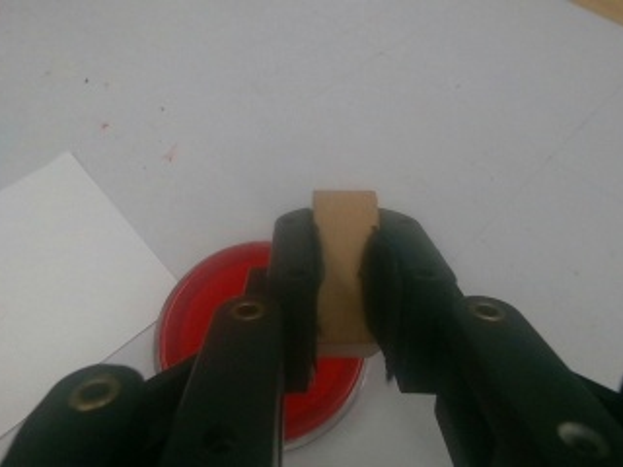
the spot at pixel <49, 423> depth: 5.4 cm
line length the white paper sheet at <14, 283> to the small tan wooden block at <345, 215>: 15.5 cm
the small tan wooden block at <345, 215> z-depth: 10.2 cm
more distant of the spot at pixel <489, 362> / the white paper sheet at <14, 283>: the white paper sheet at <14, 283>
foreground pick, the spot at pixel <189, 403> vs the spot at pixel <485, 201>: the spot at pixel <189, 403>
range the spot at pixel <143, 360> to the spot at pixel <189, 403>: 12.0 cm
